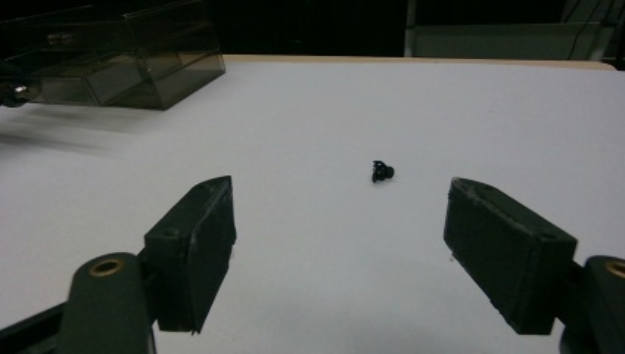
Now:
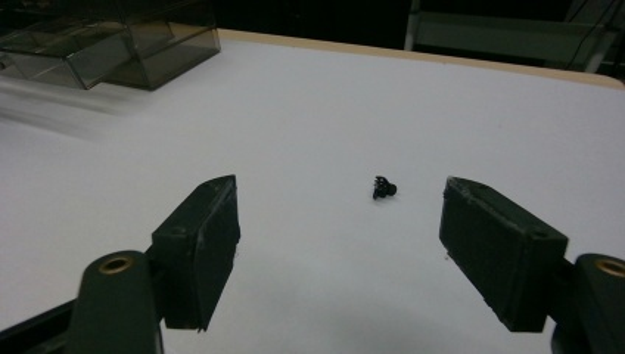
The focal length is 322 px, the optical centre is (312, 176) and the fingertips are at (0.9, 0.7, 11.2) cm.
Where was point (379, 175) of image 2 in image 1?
[376, 160]
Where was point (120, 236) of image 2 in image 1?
[125, 240]
